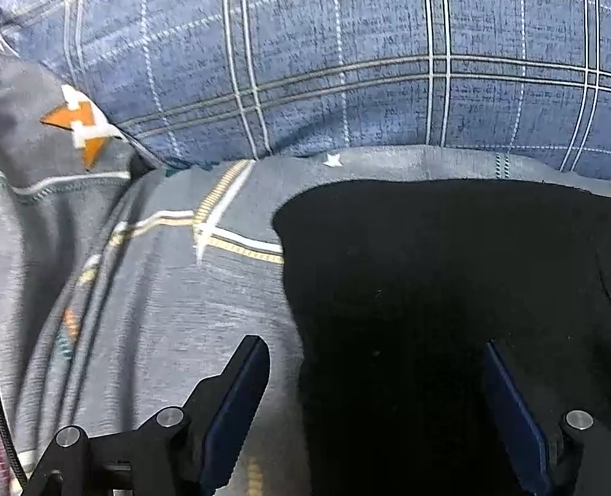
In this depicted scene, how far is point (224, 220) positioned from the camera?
255mm

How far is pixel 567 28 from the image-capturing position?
0.759 feet

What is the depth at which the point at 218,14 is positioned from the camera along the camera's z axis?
251 millimetres

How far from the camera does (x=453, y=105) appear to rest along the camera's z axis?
0.938ft

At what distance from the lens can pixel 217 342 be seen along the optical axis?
18.9 cm

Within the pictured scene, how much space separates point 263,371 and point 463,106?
27.6 cm

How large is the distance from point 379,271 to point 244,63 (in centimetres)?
22.0

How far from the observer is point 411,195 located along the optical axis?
157mm

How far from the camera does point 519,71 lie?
0.849 ft

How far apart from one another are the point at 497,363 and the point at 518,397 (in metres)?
0.015

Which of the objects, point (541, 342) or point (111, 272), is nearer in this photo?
point (541, 342)

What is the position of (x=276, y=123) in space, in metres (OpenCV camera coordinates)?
(-0.027, -0.105, 0.306)

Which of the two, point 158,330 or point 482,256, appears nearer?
point 482,256

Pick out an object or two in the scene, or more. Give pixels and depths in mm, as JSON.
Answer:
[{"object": "large blue plaid pillow", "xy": [408, 14], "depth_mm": 246}]

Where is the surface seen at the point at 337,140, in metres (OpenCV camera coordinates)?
(0.026, -0.092, 0.315)

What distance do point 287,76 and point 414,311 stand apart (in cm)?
22.6

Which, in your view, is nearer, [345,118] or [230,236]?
[230,236]

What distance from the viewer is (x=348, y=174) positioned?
29.0cm
